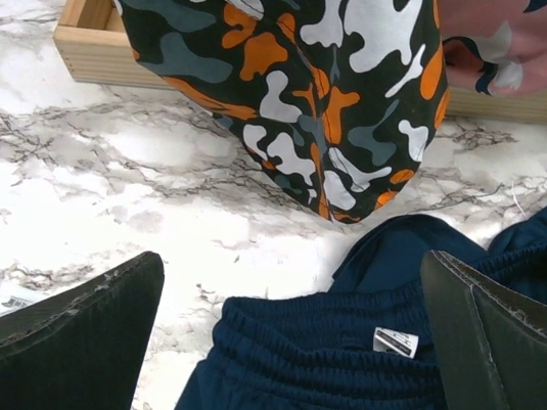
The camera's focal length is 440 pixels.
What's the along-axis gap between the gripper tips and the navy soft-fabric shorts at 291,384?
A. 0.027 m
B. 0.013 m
B
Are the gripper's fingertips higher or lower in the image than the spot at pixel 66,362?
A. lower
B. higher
B
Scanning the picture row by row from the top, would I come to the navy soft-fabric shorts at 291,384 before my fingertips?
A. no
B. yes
A
